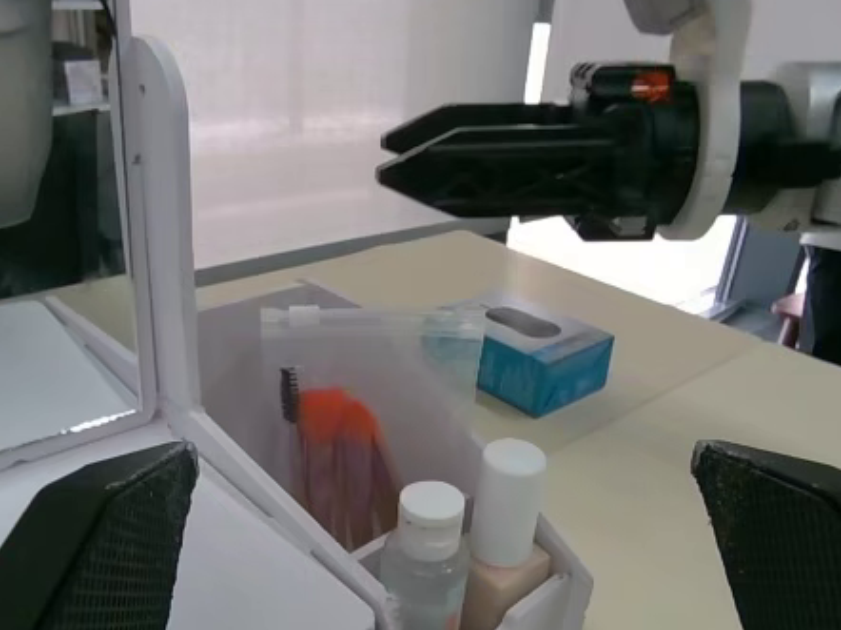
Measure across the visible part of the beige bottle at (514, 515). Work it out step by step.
Real span ≈ 6.8 cm
Endpoints: (503, 618), (522, 442)
Apparent span = sqrt((522 - 503)^2 + (618 - 442)^2) = 177 px
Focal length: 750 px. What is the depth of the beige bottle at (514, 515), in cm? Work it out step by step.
Distance = focal length * real span / apparent span = 750 * 6.8 / 177 = 28.8 cm
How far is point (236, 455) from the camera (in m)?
0.241
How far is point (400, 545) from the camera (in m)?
0.253
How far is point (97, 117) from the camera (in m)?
0.220
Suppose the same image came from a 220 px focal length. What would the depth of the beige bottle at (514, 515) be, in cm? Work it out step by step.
Distance = focal length * real span / apparent span = 220 * 6.8 / 177 = 8.5 cm
